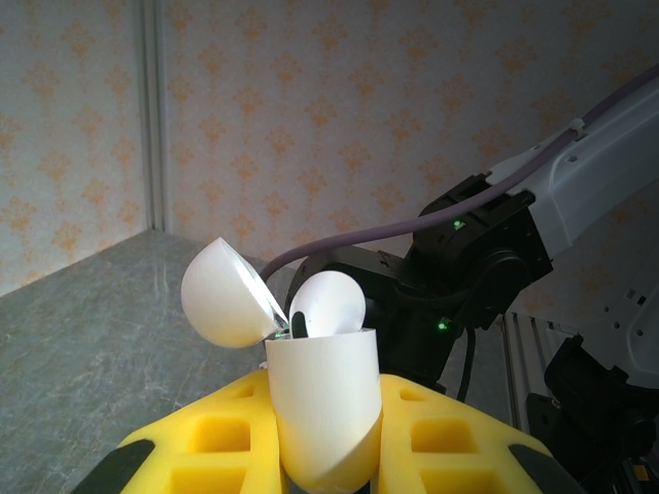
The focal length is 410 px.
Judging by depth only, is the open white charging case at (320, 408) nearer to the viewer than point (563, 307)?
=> yes
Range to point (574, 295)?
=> 26.4 in
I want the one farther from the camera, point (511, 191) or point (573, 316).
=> point (573, 316)
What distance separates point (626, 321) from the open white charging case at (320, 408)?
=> 15.0 in
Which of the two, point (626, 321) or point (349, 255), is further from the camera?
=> point (626, 321)
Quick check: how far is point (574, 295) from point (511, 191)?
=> 20.5 in
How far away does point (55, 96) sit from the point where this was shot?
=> 24.0 in
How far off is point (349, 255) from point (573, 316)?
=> 23.4 in
